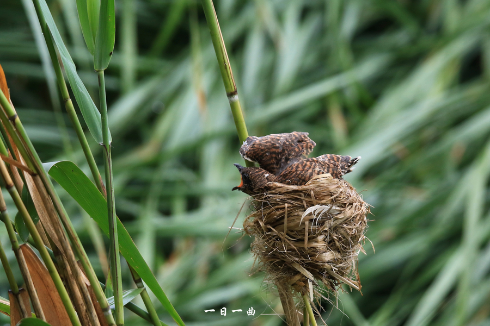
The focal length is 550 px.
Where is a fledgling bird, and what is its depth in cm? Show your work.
Pixel: (294, 172)
Endpoints: (232, 188), (360, 158)
Span in the image = sqrt((360 - 232)**2 + (188 - 158)**2) = 131 px
Physical span ~ 11.5 cm
Depth = focal length * physical span / span in the image = 550 * 11.5 / 131 = 48.3 cm
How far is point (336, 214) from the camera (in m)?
0.44
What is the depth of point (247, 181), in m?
0.49
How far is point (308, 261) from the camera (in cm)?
41.0
